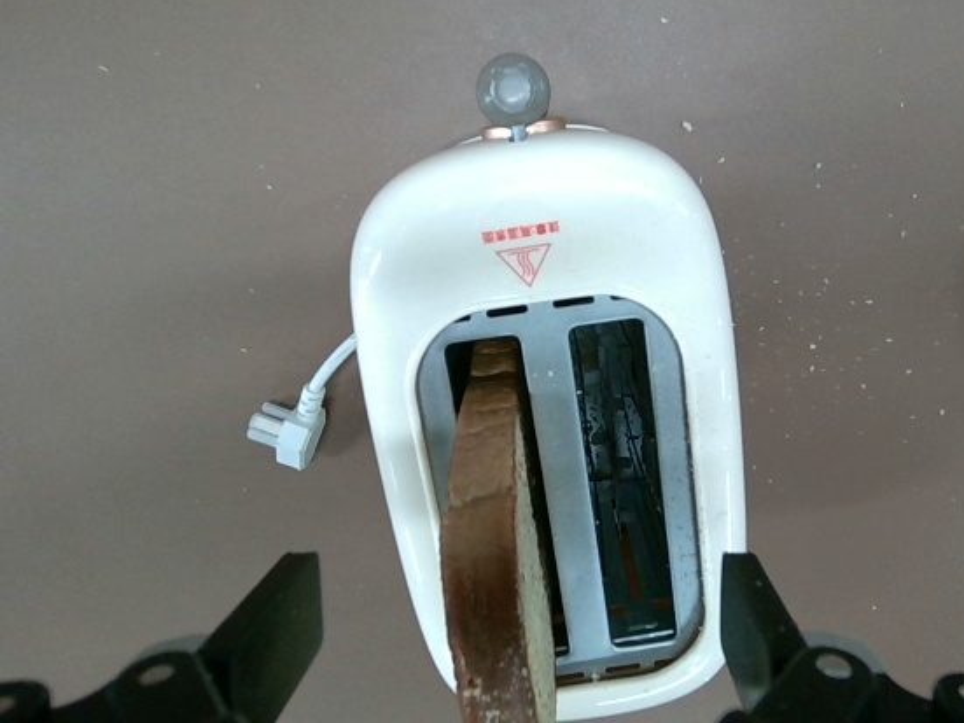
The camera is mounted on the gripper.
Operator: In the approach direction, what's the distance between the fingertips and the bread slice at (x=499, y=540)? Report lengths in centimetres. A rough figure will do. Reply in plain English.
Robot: Looking down the gripper's axis, the fingertips are behind the bread slice at (x=499, y=540) by 1cm.
